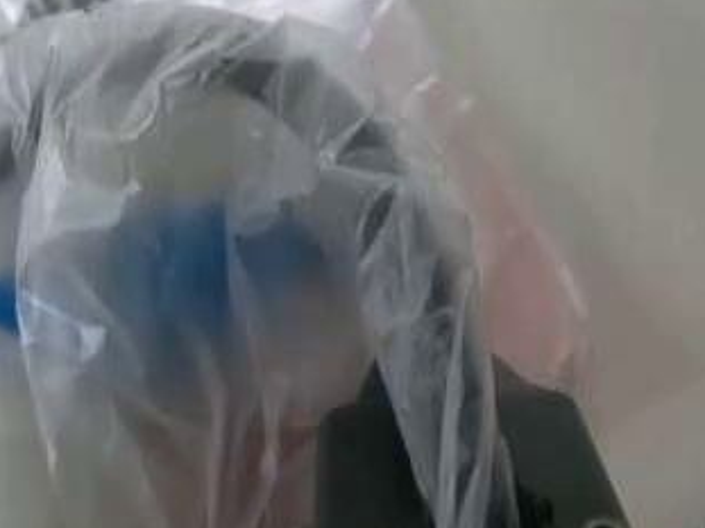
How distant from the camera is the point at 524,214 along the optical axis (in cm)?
32.0

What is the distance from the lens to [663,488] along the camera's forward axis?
42.3cm

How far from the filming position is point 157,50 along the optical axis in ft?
0.470

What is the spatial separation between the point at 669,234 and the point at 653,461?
0.103m

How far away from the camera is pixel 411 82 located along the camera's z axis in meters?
0.312

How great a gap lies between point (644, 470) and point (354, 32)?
258mm

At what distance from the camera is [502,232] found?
32.1cm

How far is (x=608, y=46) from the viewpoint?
0.362 m

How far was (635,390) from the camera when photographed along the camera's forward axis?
408mm

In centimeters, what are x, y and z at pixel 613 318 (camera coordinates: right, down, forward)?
(14.1, 2.3, 39.8)

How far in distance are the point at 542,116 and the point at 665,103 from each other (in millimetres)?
59

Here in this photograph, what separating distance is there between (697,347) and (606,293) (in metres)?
0.056

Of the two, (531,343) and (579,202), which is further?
(579,202)

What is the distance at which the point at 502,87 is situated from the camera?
14.63 inches

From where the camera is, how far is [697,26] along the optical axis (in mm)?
356

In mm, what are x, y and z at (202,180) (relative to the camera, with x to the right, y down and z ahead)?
(-30, -12, 149)

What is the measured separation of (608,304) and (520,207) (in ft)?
0.350

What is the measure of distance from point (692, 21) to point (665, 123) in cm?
3.6

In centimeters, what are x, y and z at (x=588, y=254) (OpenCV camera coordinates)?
(12.4, -0.3, 39.0)
